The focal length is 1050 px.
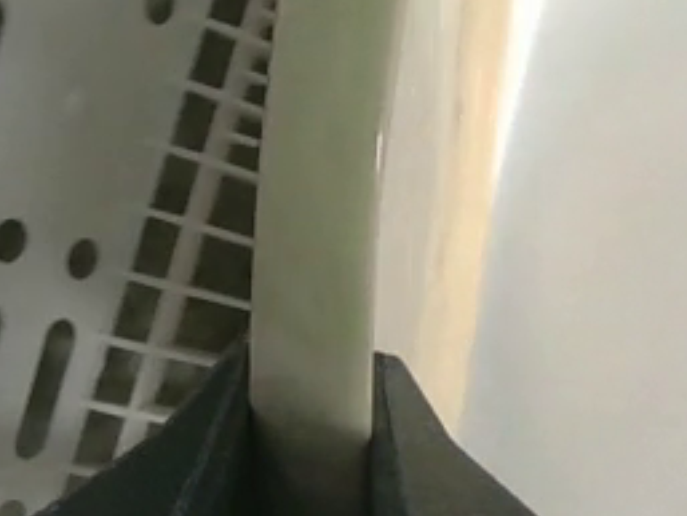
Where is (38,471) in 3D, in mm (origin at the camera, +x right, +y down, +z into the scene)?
(-64, 45, 223)

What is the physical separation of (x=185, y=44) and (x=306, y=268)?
0.134m

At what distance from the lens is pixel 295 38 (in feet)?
0.352

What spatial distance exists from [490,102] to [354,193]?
0.170 m

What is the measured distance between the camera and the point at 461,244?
10.62 inches

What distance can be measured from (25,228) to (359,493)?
121 millimetres

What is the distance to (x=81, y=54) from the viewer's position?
0.698 ft

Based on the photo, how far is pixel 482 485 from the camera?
0.095 meters

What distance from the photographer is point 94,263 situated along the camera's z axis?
224 mm

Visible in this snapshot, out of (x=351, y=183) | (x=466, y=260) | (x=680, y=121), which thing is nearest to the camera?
(x=351, y=183)

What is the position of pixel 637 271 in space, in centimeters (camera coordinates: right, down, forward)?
(8.4, 0.4, 29.6)

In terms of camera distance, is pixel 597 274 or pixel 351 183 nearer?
pixel 351 183

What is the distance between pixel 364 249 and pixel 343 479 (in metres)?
0.025

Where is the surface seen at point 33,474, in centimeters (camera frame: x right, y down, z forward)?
(-6.5, 4.6, 22.2)

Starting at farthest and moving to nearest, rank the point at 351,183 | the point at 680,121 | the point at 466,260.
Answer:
the point at 680,121 > the point at 466,260 > the point at 351,183

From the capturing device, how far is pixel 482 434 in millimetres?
313

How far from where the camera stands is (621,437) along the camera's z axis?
0.947ft

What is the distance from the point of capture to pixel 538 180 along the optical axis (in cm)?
32.0

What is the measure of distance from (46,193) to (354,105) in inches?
4.82

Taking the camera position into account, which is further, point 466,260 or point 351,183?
point 466,260

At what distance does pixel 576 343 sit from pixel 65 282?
151mm

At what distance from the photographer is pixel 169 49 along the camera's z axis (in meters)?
0.228

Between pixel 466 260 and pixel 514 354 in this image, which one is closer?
pixel 466 260
